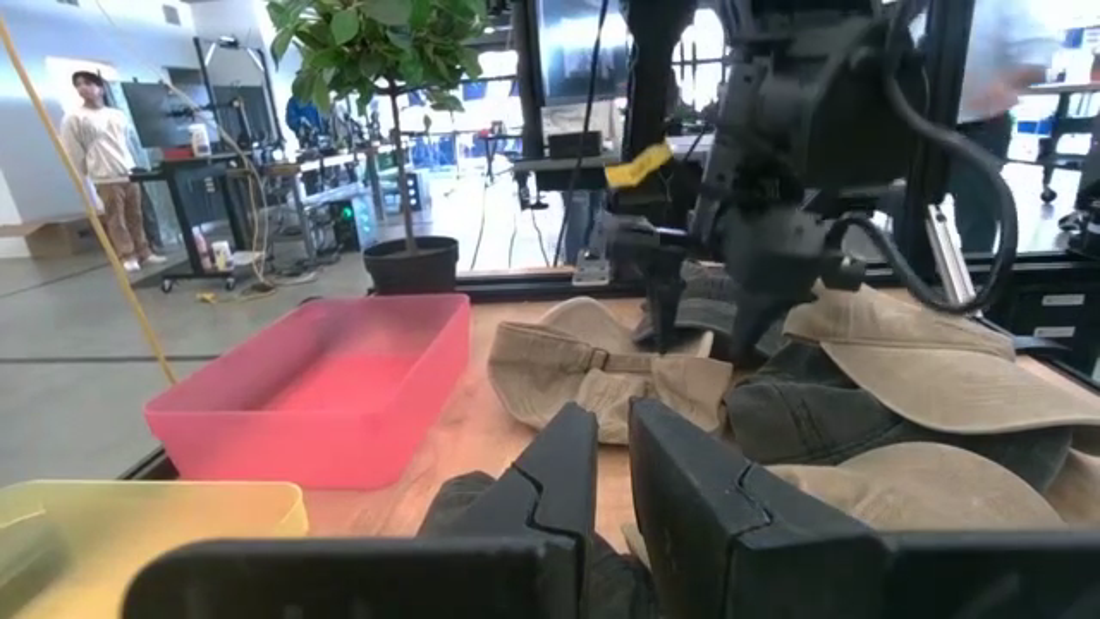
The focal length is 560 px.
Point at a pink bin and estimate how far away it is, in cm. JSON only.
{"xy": [296, 423], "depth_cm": 38.5}
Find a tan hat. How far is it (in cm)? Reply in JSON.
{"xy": [568, 360], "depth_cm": 45.2}
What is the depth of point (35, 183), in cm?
418.4
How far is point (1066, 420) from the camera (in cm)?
30.5
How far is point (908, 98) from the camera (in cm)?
26.5
